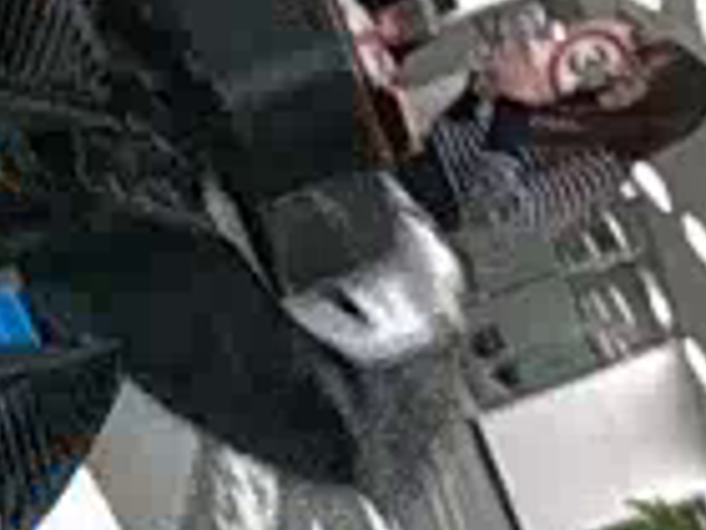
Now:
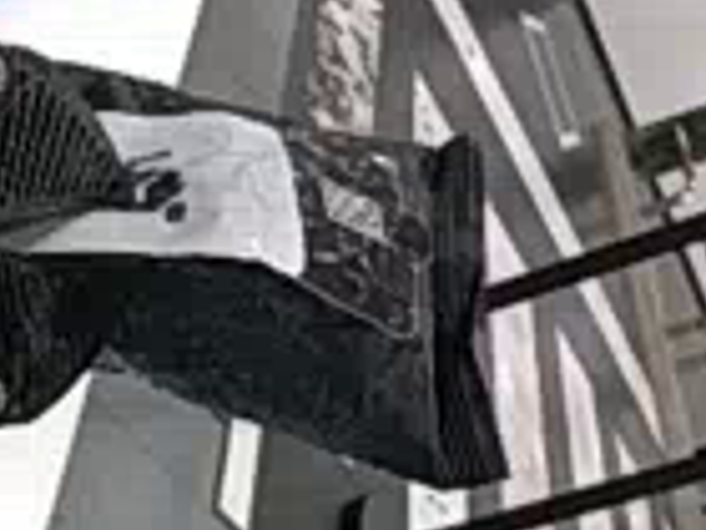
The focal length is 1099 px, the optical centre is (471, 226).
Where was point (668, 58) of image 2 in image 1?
[561, 480]
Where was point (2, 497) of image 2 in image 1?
out of view
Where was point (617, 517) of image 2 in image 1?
out of view
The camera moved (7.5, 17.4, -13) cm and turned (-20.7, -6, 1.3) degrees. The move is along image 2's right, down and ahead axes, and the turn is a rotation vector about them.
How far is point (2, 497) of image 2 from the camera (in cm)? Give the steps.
Same point in image 1: out of view, so can't triangulate
Estimated depth: about 49.2 cm
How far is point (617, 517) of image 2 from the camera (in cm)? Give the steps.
Same point in image 1: out of view, so can't triangulate
Estimated depth: about 562.1 cm
